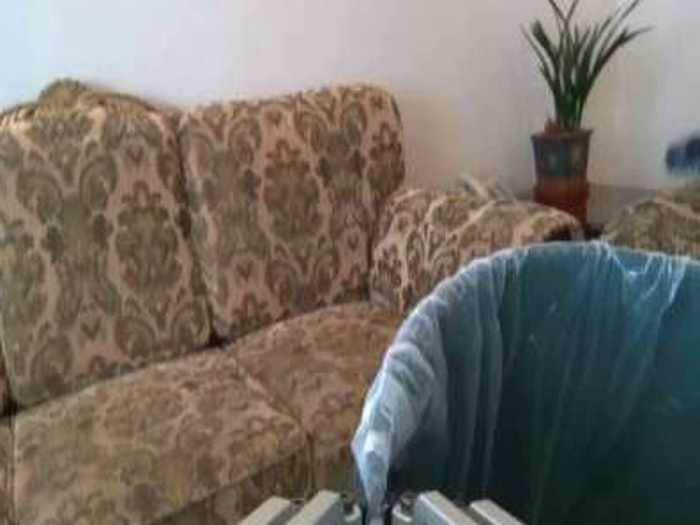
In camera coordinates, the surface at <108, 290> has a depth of 5.1 feet.
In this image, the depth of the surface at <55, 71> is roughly 5.7 feet.
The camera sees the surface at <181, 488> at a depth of 3.5 feet.
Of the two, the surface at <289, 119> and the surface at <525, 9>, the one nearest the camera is the surface at <289, 119>.
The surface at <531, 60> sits 8.8 feet from the camera.
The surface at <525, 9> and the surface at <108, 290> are 6.7 feet apart.
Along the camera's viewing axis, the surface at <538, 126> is 9.0 feet out.
